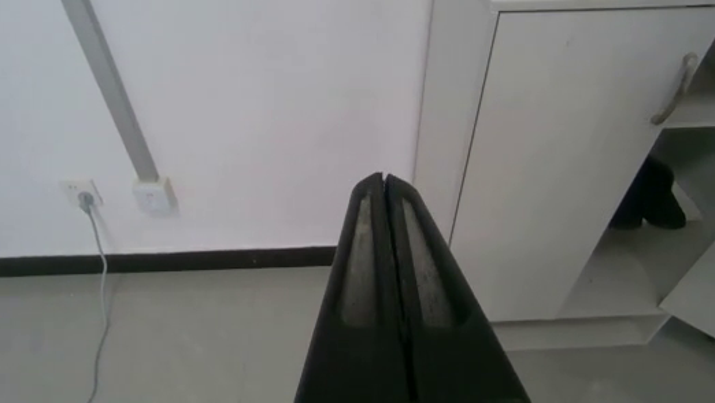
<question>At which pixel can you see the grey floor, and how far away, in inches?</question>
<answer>(x=185, y=354), 35.7 in</answer>
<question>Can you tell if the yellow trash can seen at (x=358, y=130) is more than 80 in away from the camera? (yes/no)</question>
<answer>I can't spot any yellow trash can.</answer>
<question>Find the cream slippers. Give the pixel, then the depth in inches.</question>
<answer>This photo doesn't show any cream slippers.</answer>
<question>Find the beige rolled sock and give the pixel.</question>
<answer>I don't see any beige rolled sock in this image.</answer>
